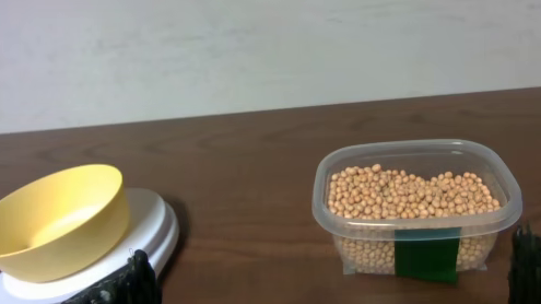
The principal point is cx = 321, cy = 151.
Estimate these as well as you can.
Q: I'm trying to figure out where the green tape strip is compared to the tips of the gripper fingers. Can you give me x, y, z in cm? The axes follow the camera: x forward, y left, z up.
A: (17.7, -8.0, -4.7)
